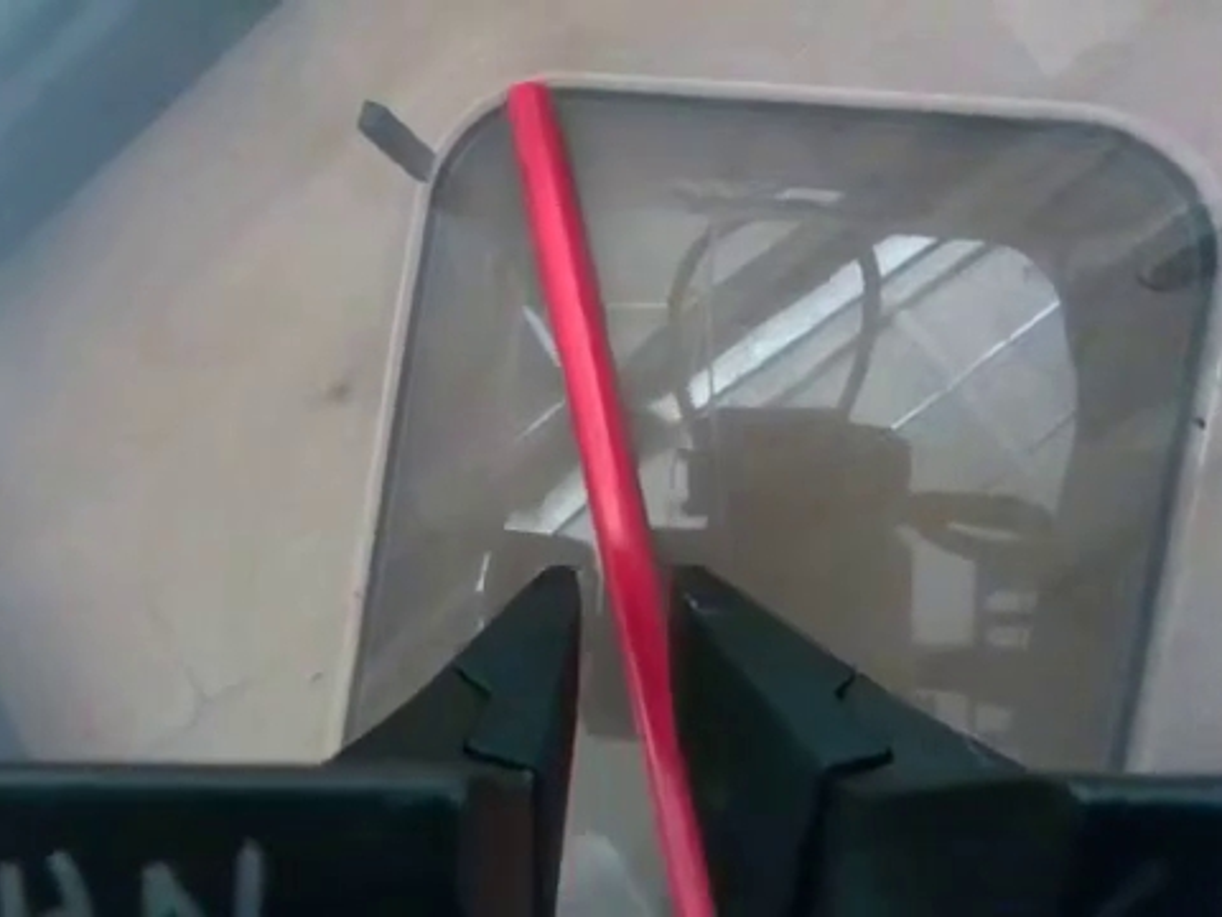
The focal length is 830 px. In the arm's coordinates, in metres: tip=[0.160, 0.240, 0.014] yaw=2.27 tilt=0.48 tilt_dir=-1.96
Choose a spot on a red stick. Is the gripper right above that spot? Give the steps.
Red stick: at (594, 459)
Spot straight below the gripper: (637, 603)
Offset right in the picture ~ -0.006 m
Offset up in the picture ~ 0.021 m
Picture right, in the arm's axes = (cos(yaw), sin(yaw)) = (cos(2.27), sin(2.27)) = (-0.644, 0.765)
Picture up, in the arm's axes = (-sin(yaw), cos(yaw)) = (-0.765, -0.644)
Move = offset right * picture right + offset up * picture up = -0.006 * (-0.644, 0.765) + 0.021 * (-0.765, -0.644) = (-0.012, -0.018) m
Target = tip + move = (0.160, 0.240) + (-0.012, -0.018) = (0.148, 0.222) m
Distance to move = sqrt((-0.012)**2 + (-0.018)**2) = 0.022 m
Lined up (within 0.02 m)? 0.022 >= 0.02, so no
